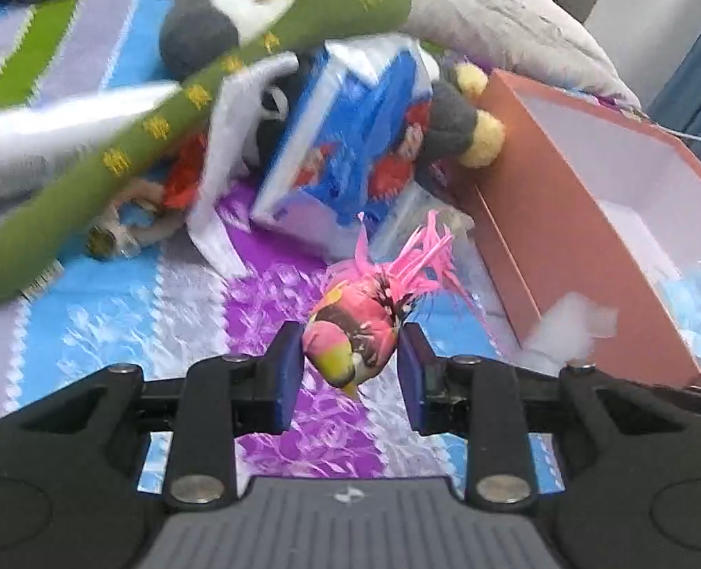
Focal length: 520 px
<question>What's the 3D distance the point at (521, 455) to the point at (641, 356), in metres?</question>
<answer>Roughly 0.247 metres in a straight line.</answer>
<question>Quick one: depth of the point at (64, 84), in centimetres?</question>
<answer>It's roughly 38.2 centimetres from the lens.</answer>
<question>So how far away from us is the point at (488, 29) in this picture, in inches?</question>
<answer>Estimated at 26.8 inches.</answer>
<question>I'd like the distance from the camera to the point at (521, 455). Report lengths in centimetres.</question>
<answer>I'd estimate 7.2 centimetres.</answer>
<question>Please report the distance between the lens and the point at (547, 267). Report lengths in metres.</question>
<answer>Around 0.359 metres.</answer>
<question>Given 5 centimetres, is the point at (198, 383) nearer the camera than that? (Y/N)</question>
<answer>N.</answer>
